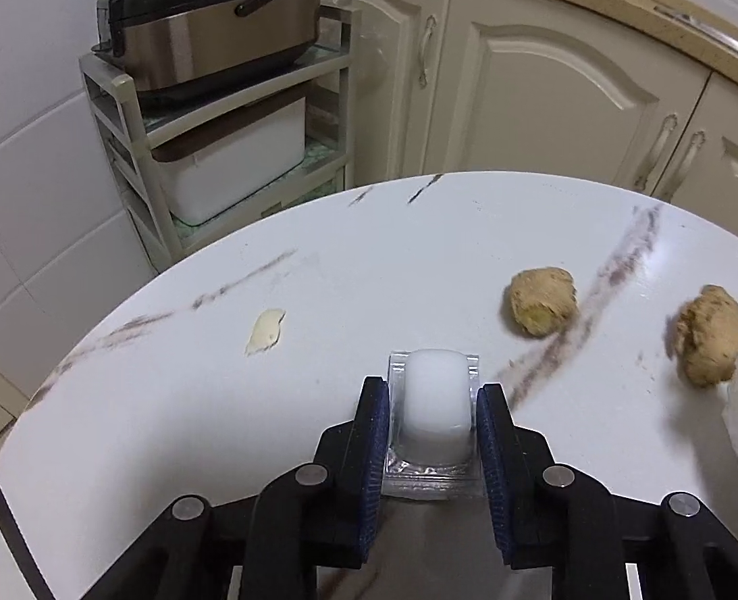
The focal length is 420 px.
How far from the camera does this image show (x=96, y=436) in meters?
0.127

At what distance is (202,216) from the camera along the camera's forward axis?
712 millimetres

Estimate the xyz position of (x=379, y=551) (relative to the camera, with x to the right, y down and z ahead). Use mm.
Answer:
(1, 70, 108)

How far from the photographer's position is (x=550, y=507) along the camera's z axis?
0.227 feet

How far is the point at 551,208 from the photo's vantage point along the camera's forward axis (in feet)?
0.691

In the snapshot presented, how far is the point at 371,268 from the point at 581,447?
105 mm

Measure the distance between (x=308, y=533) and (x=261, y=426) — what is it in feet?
0.218

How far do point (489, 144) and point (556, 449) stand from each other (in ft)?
2.152

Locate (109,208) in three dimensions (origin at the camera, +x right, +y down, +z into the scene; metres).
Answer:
(-0.563, -0.190, 0.803)

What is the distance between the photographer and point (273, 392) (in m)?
0.141

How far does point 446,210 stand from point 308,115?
0.707m

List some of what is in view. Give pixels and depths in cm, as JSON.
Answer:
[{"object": "rice cooker", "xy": [213, 13], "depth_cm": 46.8}, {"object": "small pale scrap", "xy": [266, 330], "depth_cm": 15.8}, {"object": "round marble table", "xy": [158, 425], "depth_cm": 13.1}, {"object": "shelf rack", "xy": [152, 180], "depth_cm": 58.5}]

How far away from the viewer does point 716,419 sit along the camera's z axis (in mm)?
128

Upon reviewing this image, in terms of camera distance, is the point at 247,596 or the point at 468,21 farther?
the point at 468,21

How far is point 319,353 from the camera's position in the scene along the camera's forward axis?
0.151 metres

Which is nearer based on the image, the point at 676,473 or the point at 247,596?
the point at 247,596

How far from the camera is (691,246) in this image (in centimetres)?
19.4

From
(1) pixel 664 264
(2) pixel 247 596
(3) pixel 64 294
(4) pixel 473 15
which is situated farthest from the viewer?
(3) pixel 64 294
